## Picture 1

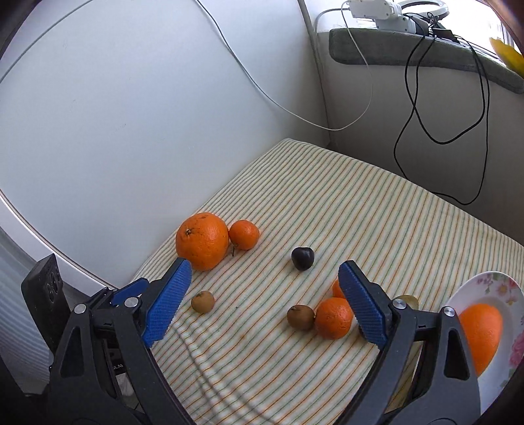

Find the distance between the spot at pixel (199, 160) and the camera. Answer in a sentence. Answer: The distance between the lens and the spot at pixel (199, 160) is 11.8 in.
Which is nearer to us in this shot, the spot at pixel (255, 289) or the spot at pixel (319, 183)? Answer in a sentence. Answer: In the comparison between the spot at pixel (255, 289) and the spot at pixel (319, 183), the closer to the camera is the spot at pixel (255, 289).
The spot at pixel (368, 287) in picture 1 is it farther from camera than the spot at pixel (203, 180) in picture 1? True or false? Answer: False
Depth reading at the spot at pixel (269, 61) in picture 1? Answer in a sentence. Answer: In camera coordinates, the spot at pixel (269, 61) in picture 1 has a depth of 11.7 in.
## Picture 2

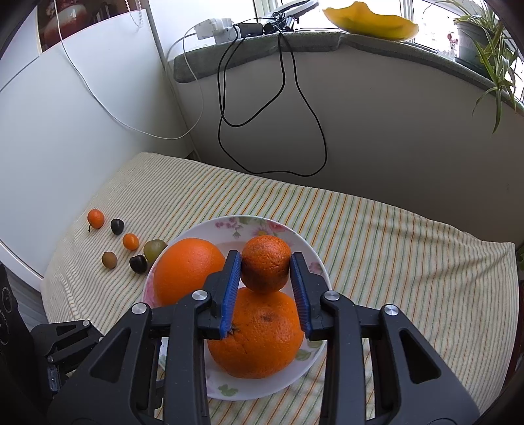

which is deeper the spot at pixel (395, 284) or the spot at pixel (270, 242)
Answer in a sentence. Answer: Between the spot at pixel (395, 284) and the spot at pixel (270, 242), the one lying at greater depth is the spot at pixel (395, 284).
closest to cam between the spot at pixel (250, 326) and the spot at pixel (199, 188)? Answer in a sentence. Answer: Of the spot at pixel (250, 326) and the spot at pixel (199, 188), the shallower in depth is the spot at pixel (250, 326).
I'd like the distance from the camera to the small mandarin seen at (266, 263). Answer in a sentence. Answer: The photo places the small mandarin seen at (266, 263) at a depth of 4.4 in.
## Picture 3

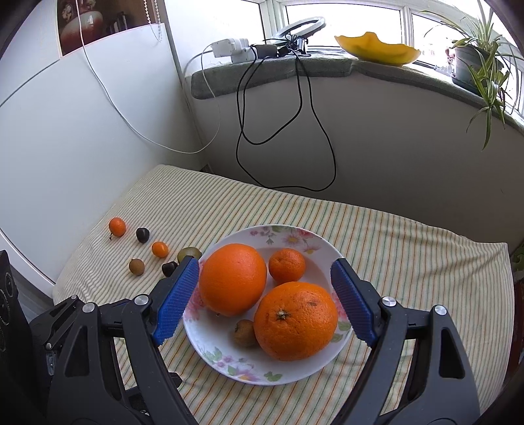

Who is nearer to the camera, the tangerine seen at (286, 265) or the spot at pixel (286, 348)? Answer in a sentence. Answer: In the depth comparison of the tangerine seen at (286, 265) and the spot at pixel (286, 348), the closer one is the spot at pixel (286, 348).
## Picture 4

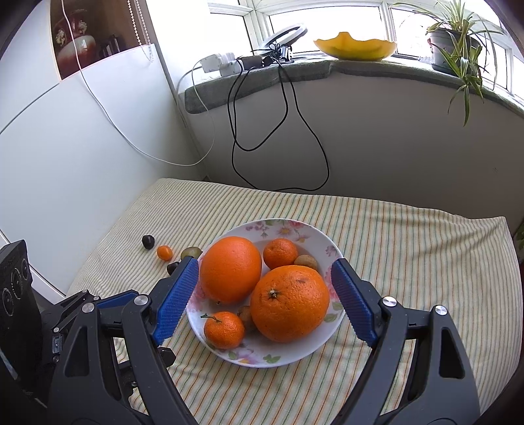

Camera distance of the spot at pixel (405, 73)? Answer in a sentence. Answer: Seen from the camera, the spot at pixel (405, 73) lies at a depth of 9.6 in.
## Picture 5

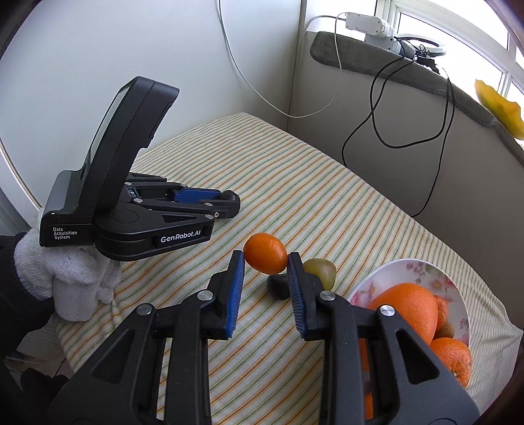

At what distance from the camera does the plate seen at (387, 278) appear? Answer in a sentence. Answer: In this image, the depth of the plate seen at (387, 278) is roughly 5.7 in.
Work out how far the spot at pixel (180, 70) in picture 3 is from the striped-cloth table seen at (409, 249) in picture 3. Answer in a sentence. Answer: The distance separating the spot at pixel (180, 70) in picture 3 and the striped-cloth table seen at (409, 249) in picture 3 is roughly 26.3 in.
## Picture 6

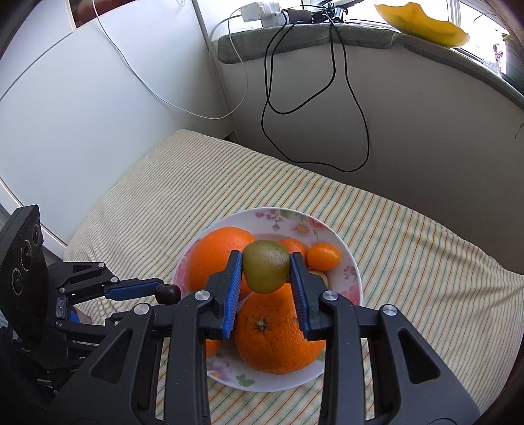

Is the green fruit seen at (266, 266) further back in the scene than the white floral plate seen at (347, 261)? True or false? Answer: False
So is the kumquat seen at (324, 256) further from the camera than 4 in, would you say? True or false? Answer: True
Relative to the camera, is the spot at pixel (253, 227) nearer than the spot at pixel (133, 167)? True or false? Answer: True
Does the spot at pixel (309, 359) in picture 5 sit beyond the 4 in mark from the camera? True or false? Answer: True
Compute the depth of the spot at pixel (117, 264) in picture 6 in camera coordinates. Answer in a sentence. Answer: The estimated depth of the spot at pixel (117, 264) in picture 6 from the camera is 9.5 in.
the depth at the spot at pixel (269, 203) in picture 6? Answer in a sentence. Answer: Measured from the camera, the spot at pixel (269, 203) in picture 6 is 10.0 in away.
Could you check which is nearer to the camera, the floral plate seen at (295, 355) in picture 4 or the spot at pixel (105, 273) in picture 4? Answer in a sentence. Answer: Of the floral plate seen at (295, 355) in picture 4 and the spot at pixel (105, 273) in picture 4, the camera is closer to the floral plate seen at (295, 355) in picture 4.
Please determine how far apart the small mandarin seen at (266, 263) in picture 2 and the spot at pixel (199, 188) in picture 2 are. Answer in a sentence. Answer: The straight-line distance between the small mandarin seen at (266, 263) in picture 2 and the spot at pixel (199, 188) in picture 2 is 8.5 in.
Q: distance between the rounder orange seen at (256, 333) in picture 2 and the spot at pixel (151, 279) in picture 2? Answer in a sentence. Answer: The distance of the rounder orange seen at (256, 333) in picture 2 from the spot at pixel (151, 279) in picture 2 is about 5.2 in.
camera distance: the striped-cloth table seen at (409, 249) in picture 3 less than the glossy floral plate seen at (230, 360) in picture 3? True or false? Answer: False
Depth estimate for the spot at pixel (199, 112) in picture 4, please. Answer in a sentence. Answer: The depth of the spot at pixel (199, 112) in picture 4 is 19.9 in.
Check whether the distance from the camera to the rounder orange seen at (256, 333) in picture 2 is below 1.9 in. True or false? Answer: False
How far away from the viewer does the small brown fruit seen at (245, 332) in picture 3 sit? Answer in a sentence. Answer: The camera is separated from the small brown fruit seen at (245, 332) in picture 3 by 6.3 in.
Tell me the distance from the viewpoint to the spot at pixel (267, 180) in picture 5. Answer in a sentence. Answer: Seen from the camera, the spot at pixel (267, 180) in picture 5 lies at a depth of 9.9 in.
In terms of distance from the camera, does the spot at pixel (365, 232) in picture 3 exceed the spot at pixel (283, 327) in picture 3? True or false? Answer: True
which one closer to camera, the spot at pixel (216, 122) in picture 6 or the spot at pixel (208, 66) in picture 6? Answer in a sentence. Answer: Of the spot at pixel (216, 122) in picture 6 and the spot at pixel (208, 66) in picture 6, nearest the camera position is the spot at pixel (208, 66) in picture 6.
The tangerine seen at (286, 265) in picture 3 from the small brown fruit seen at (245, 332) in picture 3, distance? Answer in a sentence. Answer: As the crow flies, the tangerine seen at (286, 265) in picture 3 to the small brown fruit seen at (245, 332) in picture 3 is 3.1 in.
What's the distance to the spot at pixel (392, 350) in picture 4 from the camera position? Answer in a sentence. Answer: The spot at pixel (392, 350) in picture 4 lies at roughly 1.7 in from the camera.
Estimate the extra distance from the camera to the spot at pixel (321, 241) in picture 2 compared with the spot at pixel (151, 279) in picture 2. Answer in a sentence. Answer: How much farther the spot at pixel (321, 241) in picture 2 is than the spot at pixel (151, 279) in picture 2 from the camera: 1.4 in.
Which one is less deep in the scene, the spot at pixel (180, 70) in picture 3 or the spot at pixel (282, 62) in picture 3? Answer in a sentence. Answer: Between the spot at pixel (180, 70) in picture 3 and the spot at pixel (282, 62) in picture 3, the one more in the foreground is the spot at pixel (282, 62) in picture 3.
